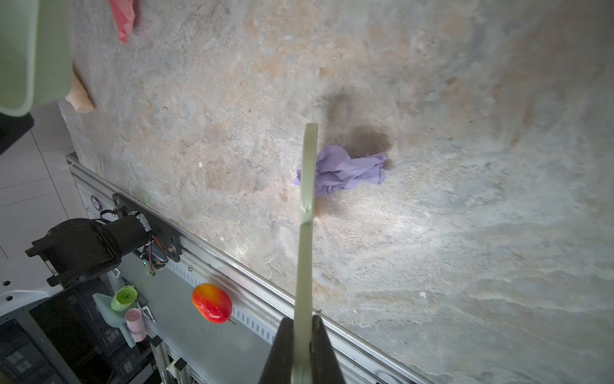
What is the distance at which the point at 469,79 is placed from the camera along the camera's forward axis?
5.53 inches

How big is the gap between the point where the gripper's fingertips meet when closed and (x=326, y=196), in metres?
0.146

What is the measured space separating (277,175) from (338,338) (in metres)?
0.218

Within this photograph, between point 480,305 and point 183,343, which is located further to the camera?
point 183,343

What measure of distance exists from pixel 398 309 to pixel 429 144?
161 mm

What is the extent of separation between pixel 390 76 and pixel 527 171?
10.9 centimetres

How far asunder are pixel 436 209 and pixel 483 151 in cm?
5.0

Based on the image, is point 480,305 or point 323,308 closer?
point 480,305

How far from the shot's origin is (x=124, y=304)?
612 mm

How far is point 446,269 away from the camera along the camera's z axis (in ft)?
0.627

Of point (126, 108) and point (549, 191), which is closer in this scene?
point (549, 191)

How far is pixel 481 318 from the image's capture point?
7.54 inches

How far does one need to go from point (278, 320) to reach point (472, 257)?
0.270m

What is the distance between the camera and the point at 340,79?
17.7 cm

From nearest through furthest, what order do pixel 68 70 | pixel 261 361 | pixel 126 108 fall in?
pixel 68 70, pixel 126 108, pixel 261 361

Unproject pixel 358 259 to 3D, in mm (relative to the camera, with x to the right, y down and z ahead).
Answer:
(67, 53, 232)

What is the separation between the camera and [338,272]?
25.2 cm

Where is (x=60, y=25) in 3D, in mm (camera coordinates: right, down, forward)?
(-111, -82, 103)

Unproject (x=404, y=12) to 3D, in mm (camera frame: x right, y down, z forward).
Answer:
(72, -122, 144)

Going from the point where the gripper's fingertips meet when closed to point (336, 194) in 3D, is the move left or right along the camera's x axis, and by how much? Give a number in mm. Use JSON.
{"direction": "right", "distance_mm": 42}

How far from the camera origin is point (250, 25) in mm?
196

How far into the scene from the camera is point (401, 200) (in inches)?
7.42

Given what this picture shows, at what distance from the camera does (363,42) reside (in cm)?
16.1

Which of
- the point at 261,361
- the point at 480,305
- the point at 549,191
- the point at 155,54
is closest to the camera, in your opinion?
the point at 549,191

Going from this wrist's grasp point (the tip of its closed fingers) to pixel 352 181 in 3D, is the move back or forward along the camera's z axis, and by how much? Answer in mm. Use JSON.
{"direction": "forward", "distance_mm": 100}

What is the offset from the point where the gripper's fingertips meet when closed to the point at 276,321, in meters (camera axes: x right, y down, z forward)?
(-0.030, 0.117, 0.246)

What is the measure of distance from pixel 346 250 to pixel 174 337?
0.650 m
